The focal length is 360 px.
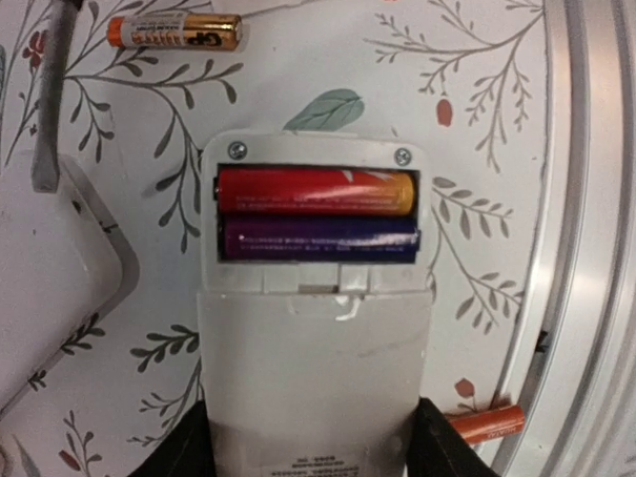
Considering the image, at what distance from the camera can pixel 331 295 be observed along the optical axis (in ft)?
0.26

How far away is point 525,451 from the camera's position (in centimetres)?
10.7

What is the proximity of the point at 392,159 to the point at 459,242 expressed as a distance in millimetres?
37

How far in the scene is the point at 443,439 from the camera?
2.73 inches

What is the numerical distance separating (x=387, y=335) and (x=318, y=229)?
0.03 metres

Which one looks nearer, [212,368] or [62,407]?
[212,368]

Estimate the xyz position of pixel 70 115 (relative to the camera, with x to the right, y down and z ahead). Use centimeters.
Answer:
(-8.2, -4.1, 9.5)

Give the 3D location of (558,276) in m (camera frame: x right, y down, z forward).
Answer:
(0.082, 0.013, 0.103)

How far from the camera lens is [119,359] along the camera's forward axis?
10.1cm

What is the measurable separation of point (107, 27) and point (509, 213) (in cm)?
13.7

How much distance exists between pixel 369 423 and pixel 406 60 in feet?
0.34

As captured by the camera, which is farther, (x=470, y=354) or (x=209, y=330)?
(x=470, y=354)

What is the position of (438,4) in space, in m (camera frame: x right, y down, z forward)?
(0.040, -0.076, 0.096)

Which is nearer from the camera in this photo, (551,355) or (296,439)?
(296,439)

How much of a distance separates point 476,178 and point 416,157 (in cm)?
3.0

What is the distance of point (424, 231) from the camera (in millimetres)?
84

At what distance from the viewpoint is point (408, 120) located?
98mm

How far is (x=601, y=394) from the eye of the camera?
106mm

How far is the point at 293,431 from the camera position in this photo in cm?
8.1

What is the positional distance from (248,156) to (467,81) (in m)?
0.07

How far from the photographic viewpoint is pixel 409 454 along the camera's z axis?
0.08 m
